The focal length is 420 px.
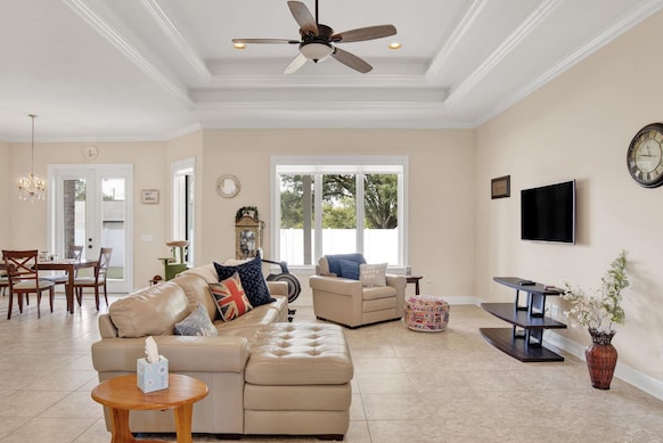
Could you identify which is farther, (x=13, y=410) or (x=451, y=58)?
(x=451, y=58)

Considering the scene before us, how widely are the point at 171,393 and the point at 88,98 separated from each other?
486 cm

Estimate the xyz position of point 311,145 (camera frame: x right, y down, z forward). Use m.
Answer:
(-0.32, -1.21, 6.66)

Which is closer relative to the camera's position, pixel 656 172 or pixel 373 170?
pixel 656 172

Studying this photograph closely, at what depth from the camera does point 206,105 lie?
588cm

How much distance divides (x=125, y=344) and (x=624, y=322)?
3.73m

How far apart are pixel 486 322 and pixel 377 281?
59.1 inches

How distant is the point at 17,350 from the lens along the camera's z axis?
4.20 metres

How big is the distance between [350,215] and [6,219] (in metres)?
6.18

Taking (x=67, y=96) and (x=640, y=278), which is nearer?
(x=640, y=278)

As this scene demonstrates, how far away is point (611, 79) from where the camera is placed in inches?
146

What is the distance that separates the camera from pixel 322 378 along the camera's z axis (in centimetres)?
242

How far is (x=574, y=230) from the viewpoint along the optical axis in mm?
4093

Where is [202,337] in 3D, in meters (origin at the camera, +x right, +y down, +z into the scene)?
(-0.77, 0.69, 2.47)

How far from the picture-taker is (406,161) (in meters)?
6.68

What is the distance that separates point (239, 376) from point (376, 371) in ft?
5.21

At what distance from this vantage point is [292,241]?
673 centimetres

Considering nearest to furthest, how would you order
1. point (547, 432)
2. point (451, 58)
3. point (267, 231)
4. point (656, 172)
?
point (547, 432), point (656, 172), point (451, 58), point (267, 231)

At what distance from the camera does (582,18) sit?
3518 mm

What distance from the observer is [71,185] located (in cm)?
762

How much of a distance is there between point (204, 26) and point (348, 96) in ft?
7.17

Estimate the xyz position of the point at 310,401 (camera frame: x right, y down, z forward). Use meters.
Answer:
(-0.12, 1.04, 2.43)

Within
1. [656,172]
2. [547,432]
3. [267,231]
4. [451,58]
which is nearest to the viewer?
[547,432]
